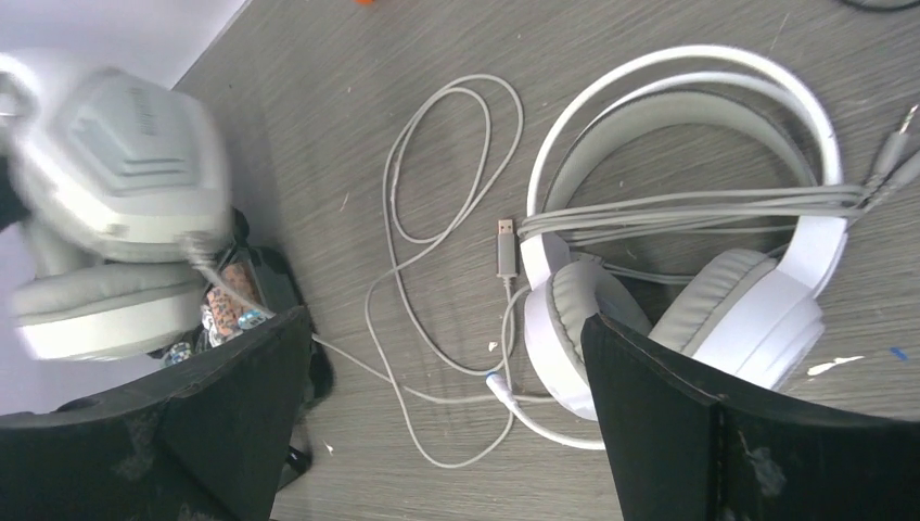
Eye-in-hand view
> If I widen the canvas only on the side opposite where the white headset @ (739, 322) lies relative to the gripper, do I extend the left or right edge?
left
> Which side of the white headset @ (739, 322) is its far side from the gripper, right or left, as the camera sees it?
right
